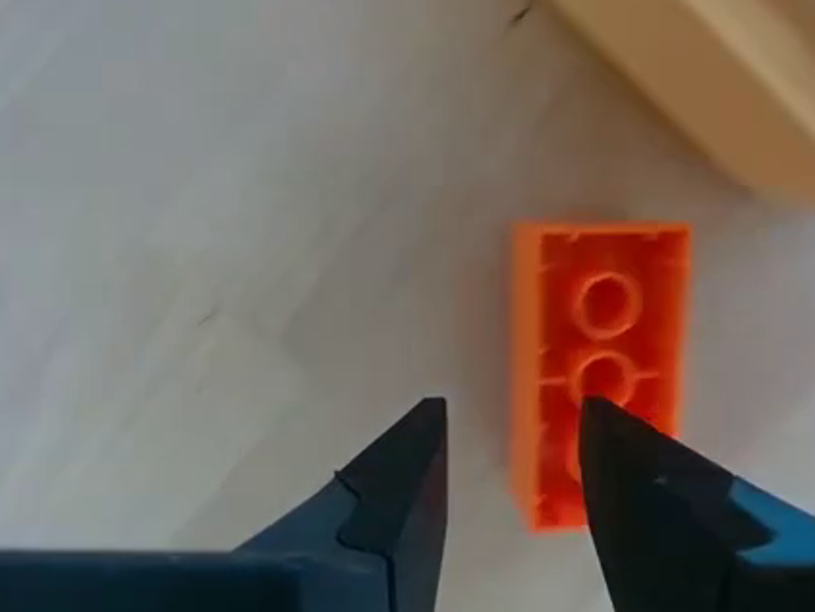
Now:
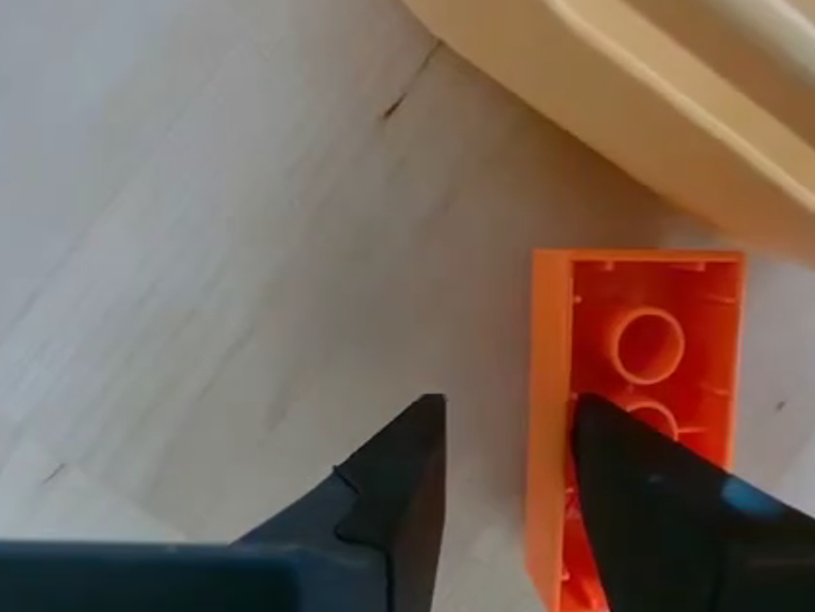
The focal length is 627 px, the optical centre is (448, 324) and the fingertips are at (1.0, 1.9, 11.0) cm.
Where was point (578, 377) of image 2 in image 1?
[547, 333]
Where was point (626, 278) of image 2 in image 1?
[589, 248]
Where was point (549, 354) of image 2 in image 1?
[523, 314]
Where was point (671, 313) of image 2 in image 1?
[628, 277]
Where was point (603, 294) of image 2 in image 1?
[569, 262]
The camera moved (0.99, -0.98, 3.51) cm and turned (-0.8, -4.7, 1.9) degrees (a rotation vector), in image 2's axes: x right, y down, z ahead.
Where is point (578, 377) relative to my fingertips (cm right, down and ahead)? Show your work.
Same point in image 1: (547, 333)
Lens distortion: small
Corrected for the turn = (547, 333) rotated by (0.8, 4.7, -1.9) degrees = (601, 320)
Disparity in y = 320 − 377 = -57 px
Pixels from centre = 320 − 324 = -4 px
Depth = (focal length × move down − pixels from centre × move ahead) ÷ disparity = (627 × (-0.98) − (-4) × 3.51) ÷ (-57) = (-614.46 − (-14.04)) ÷ (-57) = -600.42 ÷ (-57) = 10.5 cm
Right of the camera = (x − centre x) × depth ÷ focal length = (578 − 448) × 10.5 ÷ 627 = 2.2 cm
Down from the camera = (y − centre y) × depth ÷ focal length = (377 − 324) × 10.5 ÷ 627 = 0.9 cm
Offset = (right, down, depth) − fingertips = (2.2, 0.9, 10.5) − (1.0, 1.9, 11.0) = (1.2, -1.0, -0.5) cm
Between the fingers? maybe
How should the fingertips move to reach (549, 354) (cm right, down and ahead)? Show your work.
Same point in image 1: (523, 314)
Lens distortion: small
Corrected for the turn = (523, 314) rotated by (0.8, 4.7, -1.9) degrees = (575, 302)
Disparity in y = 302 − 354 = -52 px
Pixels from centre = 302 − 324 = -22 px
Depth = (focal length × move down − pixels from centre × move ahead) ÷ disparity = (627 × (-0.98) − (-22) × 3.51) ÷ (-52) = (-614.46 − (-77.22)) ÷ (-52) = -537.24 ÷ (-52) = 10.3 cm
Right of the camera = (x − centre x) × depth ÷ focal length = (549 − 448) × 10.3 ÷ 627 = 1.7 cm
Down from the camera = (y − centre y) × depth ÷ focal length = (354 − 324) × 10.3 ÷ 627 = 0.5 cm
Offset = (right, down, depth) − fingertips = (1.7, 0.5, 10.3) − (1.0, 1.9, 11.0) = (0.7, -1.4, -0.7) cm
Between the fingers? maybe
